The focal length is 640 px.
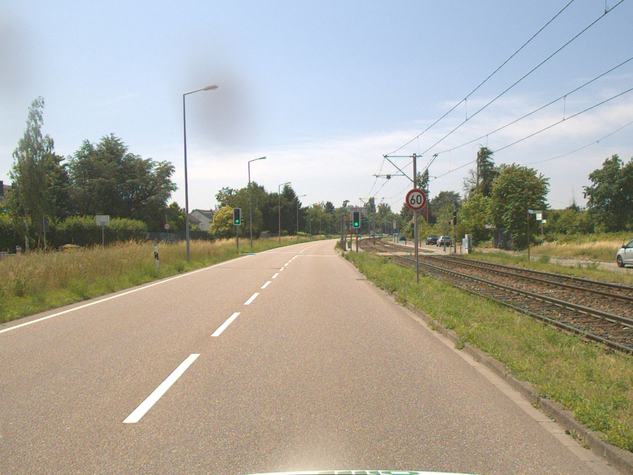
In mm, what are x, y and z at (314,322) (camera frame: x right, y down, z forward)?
(-32, 1391, 10933)

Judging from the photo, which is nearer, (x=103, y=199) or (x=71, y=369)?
(x=71, y=369)

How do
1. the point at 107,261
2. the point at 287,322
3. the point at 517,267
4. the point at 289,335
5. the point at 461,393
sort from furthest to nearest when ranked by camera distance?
the point at 517,267 → the point at 107,261 → the point at 287,322 → the point at 289,335 → the point at 461,393

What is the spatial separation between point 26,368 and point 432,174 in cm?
4192

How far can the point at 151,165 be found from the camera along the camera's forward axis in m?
77.8

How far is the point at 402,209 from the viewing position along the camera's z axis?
1823cm

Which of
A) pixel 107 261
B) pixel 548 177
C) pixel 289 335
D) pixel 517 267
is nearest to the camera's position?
pixel 289 335

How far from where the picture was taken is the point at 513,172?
61.2m

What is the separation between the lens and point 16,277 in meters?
15.4

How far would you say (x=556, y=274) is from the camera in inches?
1015

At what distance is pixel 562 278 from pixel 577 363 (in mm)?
18319

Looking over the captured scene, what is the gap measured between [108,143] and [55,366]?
70.1 metres

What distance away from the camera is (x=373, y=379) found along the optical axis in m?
6.55

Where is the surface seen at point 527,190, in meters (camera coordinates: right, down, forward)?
(20.13, -4.27, 60.40)

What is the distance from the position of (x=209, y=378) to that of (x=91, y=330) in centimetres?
427

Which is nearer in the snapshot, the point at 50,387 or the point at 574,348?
the point at 50,387

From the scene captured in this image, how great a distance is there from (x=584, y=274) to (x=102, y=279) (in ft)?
58.9

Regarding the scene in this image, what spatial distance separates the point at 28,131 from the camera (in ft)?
159

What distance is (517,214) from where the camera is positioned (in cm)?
6058

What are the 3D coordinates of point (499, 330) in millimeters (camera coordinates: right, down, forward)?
(2511, 1215, 8705)

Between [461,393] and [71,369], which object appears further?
[71,369]

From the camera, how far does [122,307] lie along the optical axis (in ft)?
44.4

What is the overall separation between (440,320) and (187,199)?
23425mm
